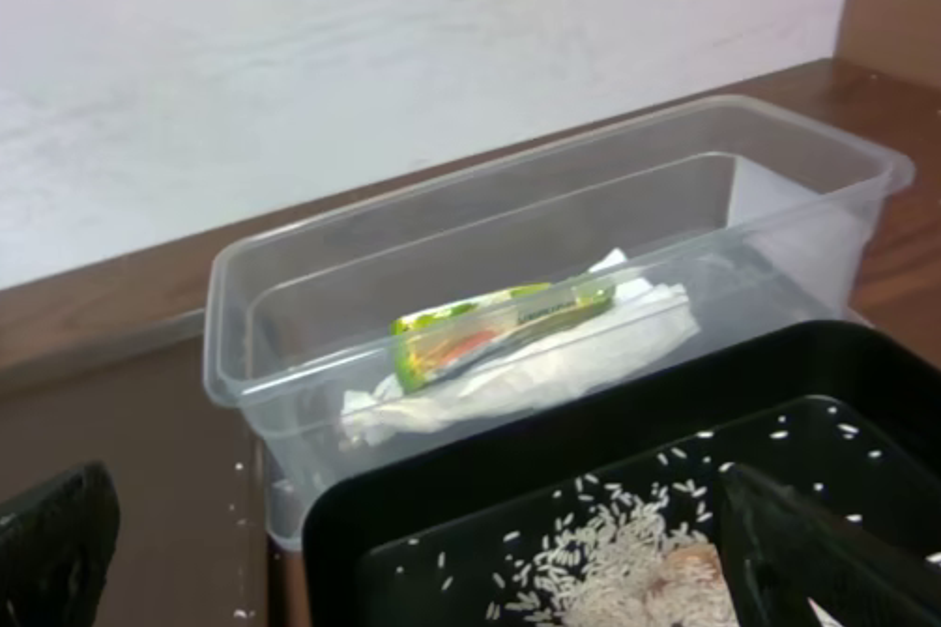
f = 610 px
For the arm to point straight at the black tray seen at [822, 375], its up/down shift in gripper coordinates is 0.085 meters down.
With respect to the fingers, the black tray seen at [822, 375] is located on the right.
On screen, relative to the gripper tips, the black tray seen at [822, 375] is higher.
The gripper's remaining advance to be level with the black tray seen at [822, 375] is 0.178 meters.
